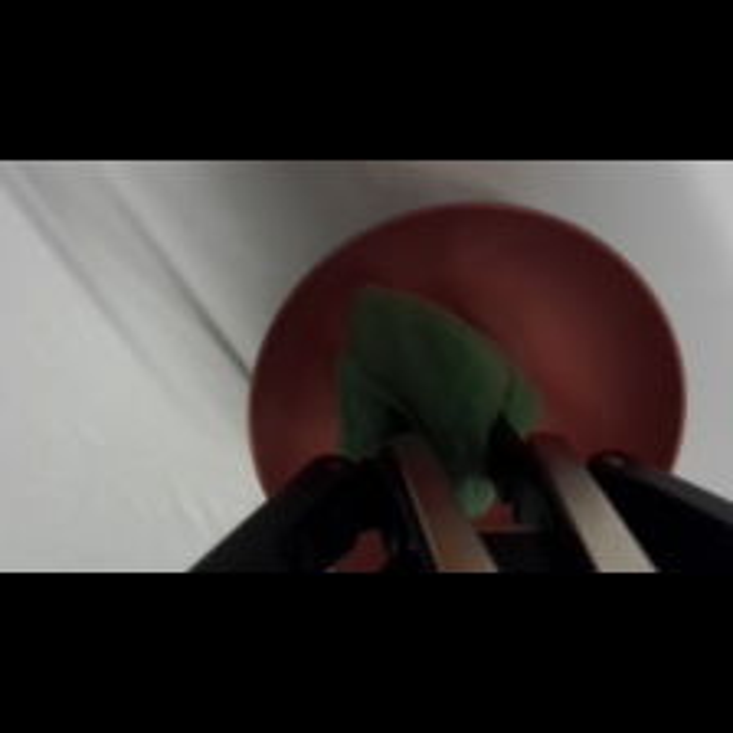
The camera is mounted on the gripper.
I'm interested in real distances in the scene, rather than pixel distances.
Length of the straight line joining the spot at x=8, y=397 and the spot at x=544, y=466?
27.9cm.
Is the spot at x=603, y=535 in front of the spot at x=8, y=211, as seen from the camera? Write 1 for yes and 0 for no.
1
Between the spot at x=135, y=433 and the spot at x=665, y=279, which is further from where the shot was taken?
The spot at x=135, y=433.
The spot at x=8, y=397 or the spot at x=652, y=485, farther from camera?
The spot at x=8, y=397.
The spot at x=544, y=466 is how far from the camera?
9.7cm.
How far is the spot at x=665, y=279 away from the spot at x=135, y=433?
29.6cm.
